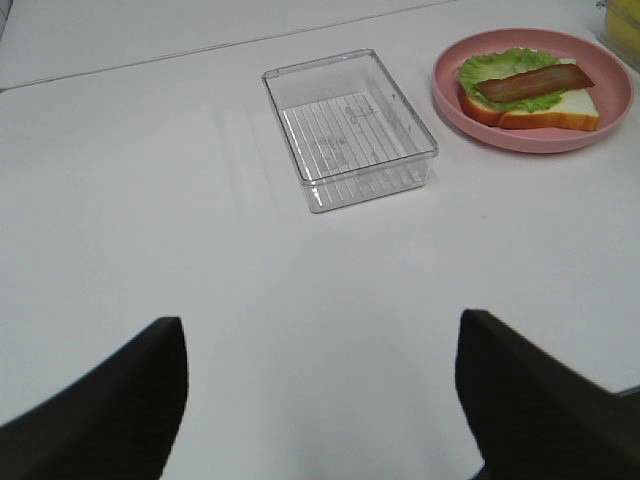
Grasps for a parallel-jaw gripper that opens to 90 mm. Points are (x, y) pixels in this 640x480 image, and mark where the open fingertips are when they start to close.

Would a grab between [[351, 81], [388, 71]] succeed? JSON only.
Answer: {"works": false, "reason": "finger_hits_object"}

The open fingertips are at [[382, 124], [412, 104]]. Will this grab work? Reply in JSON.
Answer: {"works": true}

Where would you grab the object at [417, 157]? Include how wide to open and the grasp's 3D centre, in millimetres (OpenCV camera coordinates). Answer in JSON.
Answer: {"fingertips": [[375, 116], [415, 106]], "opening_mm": 47, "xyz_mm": [84, -116, 538]}

